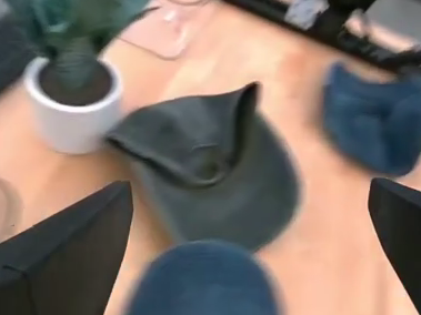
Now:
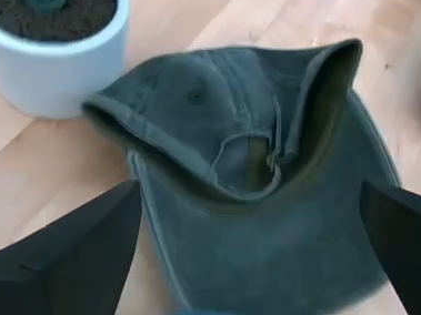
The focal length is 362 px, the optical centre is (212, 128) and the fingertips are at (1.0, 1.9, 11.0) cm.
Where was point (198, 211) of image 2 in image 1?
[179, 193]
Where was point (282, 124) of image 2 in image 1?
[221, 138]
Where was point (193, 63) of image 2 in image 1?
[164, 109]
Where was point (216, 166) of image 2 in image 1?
[185, 167]
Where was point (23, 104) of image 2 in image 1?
[62, 147]
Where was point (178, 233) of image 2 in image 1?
[170, 207]
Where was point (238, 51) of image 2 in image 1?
[190, 99]
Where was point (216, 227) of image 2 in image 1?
[190, 201]
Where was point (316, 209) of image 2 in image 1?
[249, 183]
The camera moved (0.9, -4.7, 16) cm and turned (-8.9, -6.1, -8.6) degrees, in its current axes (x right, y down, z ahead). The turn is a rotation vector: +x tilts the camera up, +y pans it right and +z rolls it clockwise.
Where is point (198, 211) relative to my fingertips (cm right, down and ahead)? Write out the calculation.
Same point in image 1: (179, 193)
Lens distortion: small
With the camera's turn undone = (179, 193) rotated by (8.9, 6.1, 8.6) degrees = (213, 133)
Disparity in y = 133 - 211 = -78 px
Pixels from centre = 133 - 128 = 5 px
Depth = (focal length * move down - pixels from centre * move ahead) / disparity = (362 * (-4.7) - 5 * 16) / (-78) = (-1701.4 - 80) / (-78) = -1781.4 / (-78) = 22.8 cm
Right of the camera = (x - centre x) * depth / focal length = (198 - 212) * 22.8 / 362 = -0.9 cm
Down from the camera = (y - centre y) * depth / focal length = (211 - 128) * 22.8 / 362 = 5.2 cm
From the fingertips = (right, down, depth) - fingertips = (-0.9, 5.2, 22.8) - (1.0, 1.9, 11.0) = (-1.9, 3.3, 11.8) cm
Between the fingers? no
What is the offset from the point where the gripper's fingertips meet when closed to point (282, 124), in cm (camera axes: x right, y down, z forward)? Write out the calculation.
Same point in image 1: (221, 138)
Lens distortion: small
With the camera's turn undone = (221, 138) rotated by (8.9, 6.1, 8.6) degrees = (263, 86)
Disparity in y = 86 - 124 = -38 px
Pixels from centre = 86 - 128 = -42 px
Depth = (focal length * move down - pixels from centre * move ahead) / disparity = (362 * (-4.7) - (-42) * 16) / (-38) = (-1701.4 - (-672)) / (-38) = -1029.4 / (-38) = 27.1 cm
Right of the camera = (x - centre x) * depth / focal length = (282 - 212) * 27.1 / 362 = 5.2 cm
Down from the camera = (y - centre y) * depth / focal length = (124 - 128) * 27.1 / 362 = -0.3 cm
From the fingertips = (right, down, depth) - fingertips = (5.2, -0.3, 27.1) - (1.0, 1.9, 11.0) = (4.2, -2.2, 16.1) cm
Between the fingers? no
